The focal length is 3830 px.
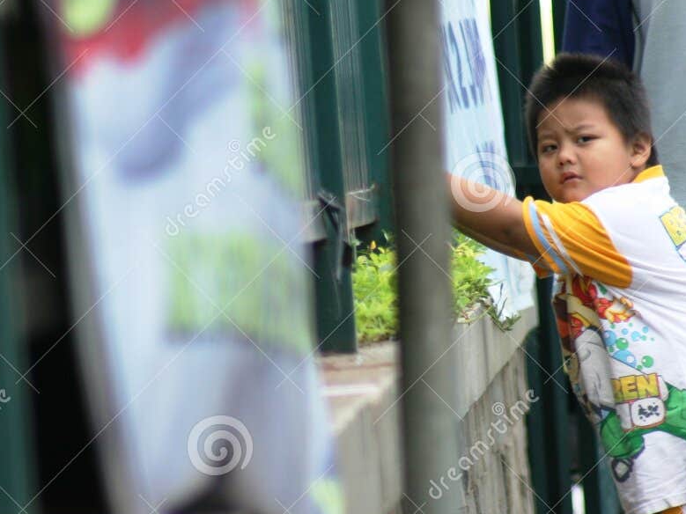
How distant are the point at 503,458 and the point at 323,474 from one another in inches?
198

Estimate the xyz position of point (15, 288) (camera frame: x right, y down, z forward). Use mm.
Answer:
(-345, 33, 4036)

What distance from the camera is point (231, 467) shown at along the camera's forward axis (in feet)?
14.1

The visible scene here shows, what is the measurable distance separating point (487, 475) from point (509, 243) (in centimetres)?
182

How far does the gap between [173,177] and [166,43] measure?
149mm

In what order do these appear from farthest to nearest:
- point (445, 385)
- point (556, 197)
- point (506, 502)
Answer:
point (506, 502) → point (556, 197) → point (445, 385)

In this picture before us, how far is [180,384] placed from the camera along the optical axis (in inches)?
159

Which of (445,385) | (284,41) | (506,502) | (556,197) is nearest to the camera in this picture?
(445,385)

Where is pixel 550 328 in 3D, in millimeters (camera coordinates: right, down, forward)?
(618, 214, 11395)

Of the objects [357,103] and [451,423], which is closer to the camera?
[451,423]

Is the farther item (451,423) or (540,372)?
(540,372)

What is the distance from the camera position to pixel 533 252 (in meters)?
7.25

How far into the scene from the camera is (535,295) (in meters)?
11.7

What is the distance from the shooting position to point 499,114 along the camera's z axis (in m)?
10.7

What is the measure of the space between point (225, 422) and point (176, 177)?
301 mm

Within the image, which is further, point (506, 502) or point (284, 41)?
point (506, 502)

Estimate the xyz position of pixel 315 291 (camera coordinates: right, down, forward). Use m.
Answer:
(-0.05, 0.06, 6.89)

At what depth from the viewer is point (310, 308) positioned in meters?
6.15

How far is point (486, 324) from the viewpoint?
8.84m

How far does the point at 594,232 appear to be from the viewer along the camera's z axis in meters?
7.31

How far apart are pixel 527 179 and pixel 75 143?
7.19 metres

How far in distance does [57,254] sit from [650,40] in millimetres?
4882

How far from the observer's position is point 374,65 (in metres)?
8.84
